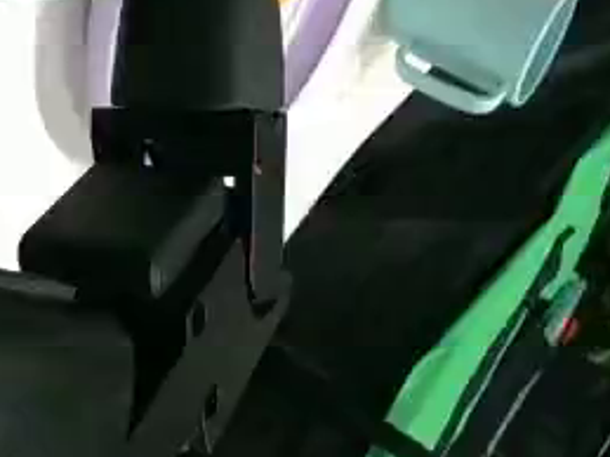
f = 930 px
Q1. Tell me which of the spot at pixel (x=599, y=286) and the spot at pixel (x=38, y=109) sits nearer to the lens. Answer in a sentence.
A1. Looking at the spot at pixel (x=599, y=286) and the spot at pixel (x=38, y=109), what sits nearer the lens is the spot at pixel (x=38, y=109).

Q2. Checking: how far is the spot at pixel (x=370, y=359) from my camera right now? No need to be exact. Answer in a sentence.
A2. The spot at pixel (x=370, y=359) sits 95cm from the camera.

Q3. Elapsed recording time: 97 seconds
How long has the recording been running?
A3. 97 seconds

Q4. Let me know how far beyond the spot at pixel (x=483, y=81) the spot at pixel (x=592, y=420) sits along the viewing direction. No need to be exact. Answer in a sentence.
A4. Behind the spot at pixel (x=483, y=81), at a greater camera distance, sits the spot at pixel (x=592, y=420), by 278cm.

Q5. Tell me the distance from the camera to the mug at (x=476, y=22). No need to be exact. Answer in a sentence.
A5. The estimated depth of the mug at (x=476, y=22) from the camera is 55cm.

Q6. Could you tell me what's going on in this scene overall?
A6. A black mechanical gripper fills the left side of the view, in front of a bright white area with some pale purple. A pale blue-green mug is at the top right, and a bright green strip runs diagonally along the lower right beside a dark area.

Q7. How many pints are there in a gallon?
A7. Eight pints

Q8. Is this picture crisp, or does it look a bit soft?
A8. It looks soft and somewhat blurry, with little detail in the dark areas.

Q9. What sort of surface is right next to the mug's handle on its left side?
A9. A bright white surface is next to the handle.

